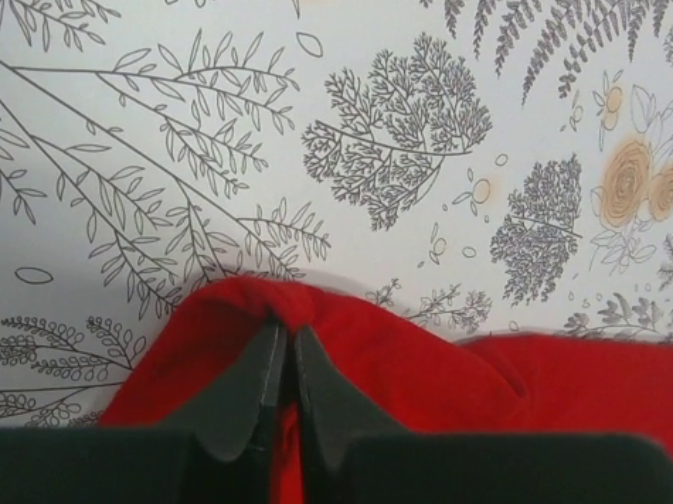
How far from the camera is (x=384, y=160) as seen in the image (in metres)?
0.17

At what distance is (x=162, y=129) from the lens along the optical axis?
12.8 cm

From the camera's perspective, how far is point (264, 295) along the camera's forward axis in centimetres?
14.8

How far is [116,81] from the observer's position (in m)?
0.12

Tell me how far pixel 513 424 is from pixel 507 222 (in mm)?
83

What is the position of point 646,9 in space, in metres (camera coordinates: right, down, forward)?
(0.123, -0.097, 0.233)

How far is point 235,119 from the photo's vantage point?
139mm

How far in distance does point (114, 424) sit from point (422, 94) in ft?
0.43

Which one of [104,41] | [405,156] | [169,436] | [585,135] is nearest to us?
[169,436]

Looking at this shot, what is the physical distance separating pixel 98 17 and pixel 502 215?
0.504 feet

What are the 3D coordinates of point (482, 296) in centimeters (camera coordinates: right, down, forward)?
(5.6, 1.7, 22.0)

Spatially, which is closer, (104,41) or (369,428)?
(369,428)

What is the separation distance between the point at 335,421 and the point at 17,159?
8.6 cm

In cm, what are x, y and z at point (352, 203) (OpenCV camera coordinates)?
(0.4, -1.5, 16.9)

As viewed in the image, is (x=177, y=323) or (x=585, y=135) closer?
(x=177, y=323)

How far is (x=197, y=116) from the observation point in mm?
133

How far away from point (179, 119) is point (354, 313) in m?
0.08

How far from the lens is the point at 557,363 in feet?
0.85

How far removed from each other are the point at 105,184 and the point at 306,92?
0.191ft

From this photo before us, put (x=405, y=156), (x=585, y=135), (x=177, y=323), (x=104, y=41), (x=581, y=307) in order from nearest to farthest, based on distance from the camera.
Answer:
(x=104, y=41) < (x=177, y=323) < (x=405, y=156) < (x=585, y=135) < (x=581, y=307)

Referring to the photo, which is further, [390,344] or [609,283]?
[609,283]

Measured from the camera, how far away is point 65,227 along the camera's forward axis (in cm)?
12.1

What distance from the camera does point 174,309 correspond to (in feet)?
0.47
